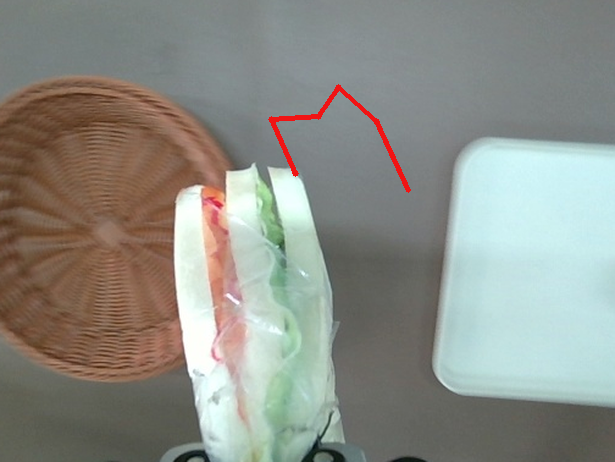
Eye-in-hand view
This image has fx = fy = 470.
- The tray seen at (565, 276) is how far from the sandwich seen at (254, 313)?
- 17.6 inches
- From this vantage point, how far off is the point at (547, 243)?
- 19.0 inches
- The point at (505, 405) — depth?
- 20.1 inches
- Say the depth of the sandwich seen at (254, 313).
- 5.5 inches
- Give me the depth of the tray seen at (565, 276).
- 19.1 inches
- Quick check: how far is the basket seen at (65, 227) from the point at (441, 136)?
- 15.5 inches
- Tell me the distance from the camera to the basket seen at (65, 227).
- 19.2 inches
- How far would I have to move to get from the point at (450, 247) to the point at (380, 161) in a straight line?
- 4.5 inches
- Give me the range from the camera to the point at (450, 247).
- 19.1 inches
